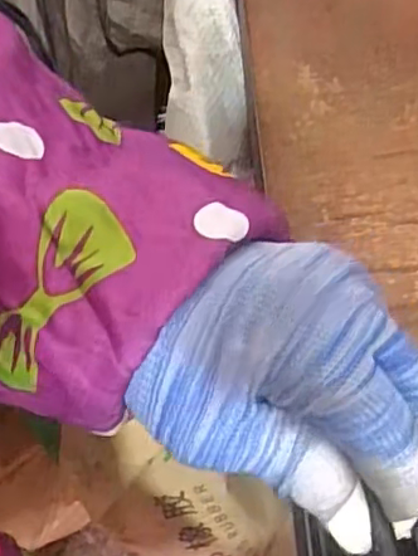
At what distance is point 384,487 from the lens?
19.1 cm

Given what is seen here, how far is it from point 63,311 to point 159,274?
0.03 m

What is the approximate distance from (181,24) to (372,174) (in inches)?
6.52

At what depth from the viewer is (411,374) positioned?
0.20m

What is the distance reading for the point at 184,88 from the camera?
0.46m

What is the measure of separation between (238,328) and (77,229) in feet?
0.19

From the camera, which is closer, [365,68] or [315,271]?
[315,271]

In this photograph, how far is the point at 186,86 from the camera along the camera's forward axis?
0.46 m

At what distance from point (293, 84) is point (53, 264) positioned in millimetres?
251

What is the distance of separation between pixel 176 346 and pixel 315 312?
0.127 ft

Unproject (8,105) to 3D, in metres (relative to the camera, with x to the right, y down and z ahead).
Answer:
(-0.064, -0.055, 0.232)

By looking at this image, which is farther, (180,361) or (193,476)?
(193,476)

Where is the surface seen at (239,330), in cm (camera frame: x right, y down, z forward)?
(0.8, 1.4, 18.6)

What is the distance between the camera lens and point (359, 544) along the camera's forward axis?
19.7 cm

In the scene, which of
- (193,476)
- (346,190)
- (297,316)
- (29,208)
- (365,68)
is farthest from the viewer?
(193,476)

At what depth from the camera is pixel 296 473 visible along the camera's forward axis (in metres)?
0.20

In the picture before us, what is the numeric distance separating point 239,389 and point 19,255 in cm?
7.3

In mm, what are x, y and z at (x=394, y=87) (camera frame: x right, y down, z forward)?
(106, -109, 402)

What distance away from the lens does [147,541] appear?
0.66 meters

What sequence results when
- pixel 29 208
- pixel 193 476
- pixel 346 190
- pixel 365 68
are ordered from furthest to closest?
pixel 193 476, pixel 365 68, pixel 346 190, pixel 29 208

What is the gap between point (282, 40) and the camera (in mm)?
440

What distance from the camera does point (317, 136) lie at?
0.39m

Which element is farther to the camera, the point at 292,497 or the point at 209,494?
the point at 209,494
